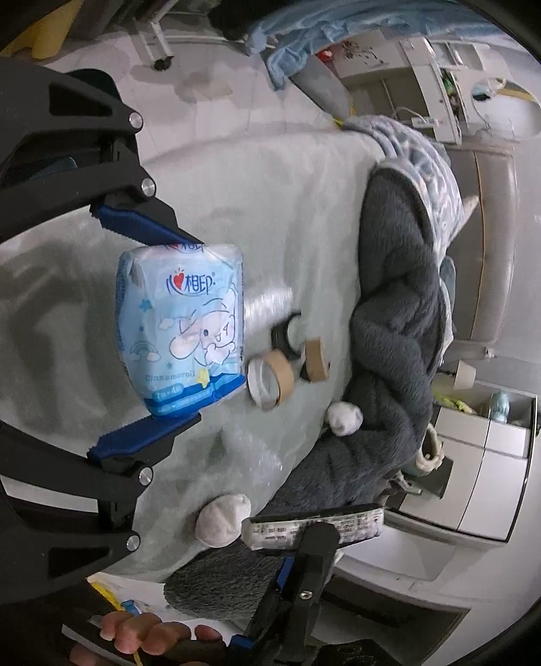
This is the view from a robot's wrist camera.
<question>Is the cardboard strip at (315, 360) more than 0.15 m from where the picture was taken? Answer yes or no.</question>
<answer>Yes</answer>
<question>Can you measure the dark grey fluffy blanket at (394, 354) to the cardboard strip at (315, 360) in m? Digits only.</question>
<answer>0.181</answer>
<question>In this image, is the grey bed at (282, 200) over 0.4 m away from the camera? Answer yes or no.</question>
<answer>No</answer>
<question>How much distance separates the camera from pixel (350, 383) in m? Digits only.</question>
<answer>0.451</answer>
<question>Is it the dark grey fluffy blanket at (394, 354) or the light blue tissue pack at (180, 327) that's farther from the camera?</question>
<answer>dark grey fluffy blanket</answer>
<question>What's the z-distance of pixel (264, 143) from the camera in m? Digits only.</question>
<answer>0.238</answer>
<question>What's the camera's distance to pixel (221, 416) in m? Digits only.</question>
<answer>0.223</answer>
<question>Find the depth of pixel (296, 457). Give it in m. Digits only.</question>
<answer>0.350</answer>
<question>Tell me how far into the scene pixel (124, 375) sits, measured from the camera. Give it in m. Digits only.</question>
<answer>0.150</answer>
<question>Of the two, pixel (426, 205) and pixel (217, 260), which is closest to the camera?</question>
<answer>pixel (217, 260)</answer>
